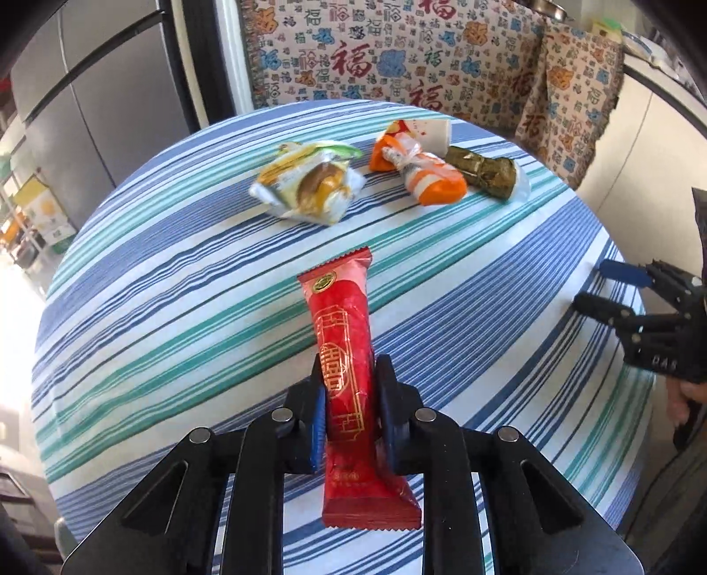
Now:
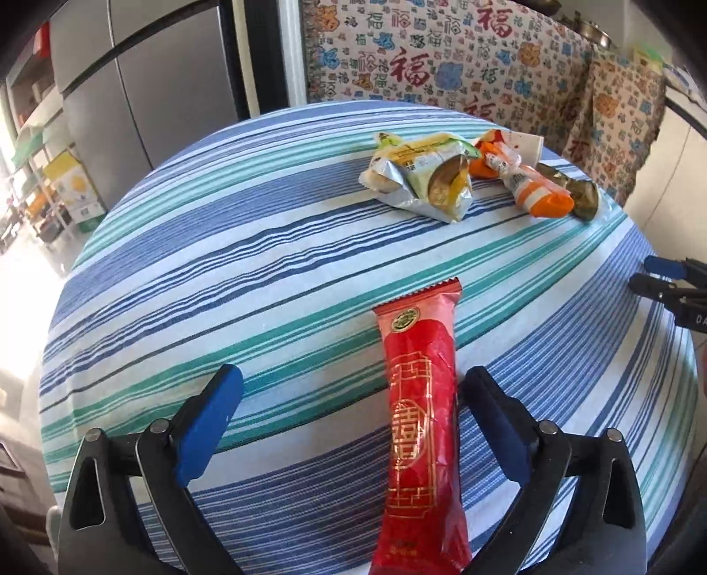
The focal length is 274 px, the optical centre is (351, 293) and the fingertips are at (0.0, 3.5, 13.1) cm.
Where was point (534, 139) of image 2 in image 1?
[440, 122]
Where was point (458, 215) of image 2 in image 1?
[330, 219]
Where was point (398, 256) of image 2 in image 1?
[273, 265]
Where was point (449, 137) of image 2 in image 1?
[316, 147]
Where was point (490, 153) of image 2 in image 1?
[385, 146]
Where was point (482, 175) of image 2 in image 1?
[380, 169]
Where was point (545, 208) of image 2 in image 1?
[435, 196]
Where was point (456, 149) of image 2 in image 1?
[319, 159]
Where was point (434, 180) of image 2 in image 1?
[301, 191]
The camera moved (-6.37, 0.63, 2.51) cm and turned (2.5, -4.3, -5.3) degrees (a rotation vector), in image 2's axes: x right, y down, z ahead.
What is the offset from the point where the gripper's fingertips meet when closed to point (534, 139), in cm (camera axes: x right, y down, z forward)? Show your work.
Same point in image 1: (440, 122)
Lens distortion: too large to triangulate
Depth by eye: about 19.5 cm
Right of the camera: about 18.1 cm
Down from the camera: about -15.3 cm
From the fingertips = (right, down, depth) - fingertips = (18.1, -15.3, 19.5) - (0.0, 3.5, 13.1) = (18.1, -18.8, 6.4) cm
Between the fingers? no
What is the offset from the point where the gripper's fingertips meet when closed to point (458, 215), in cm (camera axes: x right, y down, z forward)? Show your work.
Same point in image 1: (330, 219)
Lens distortion: too large to triangulate
Depth by eye: about 16.3 cm
Right of the camera: about 6.9 cm
Down from the camera: about -5.1 cm
From the fingertips = (right, down, depth) - fingertips = (6.9, -5.1, 16.3) - (0.0, 3.5, 13.1) = (6.9, -8.6, 3.2) cm
Between the fingers? no
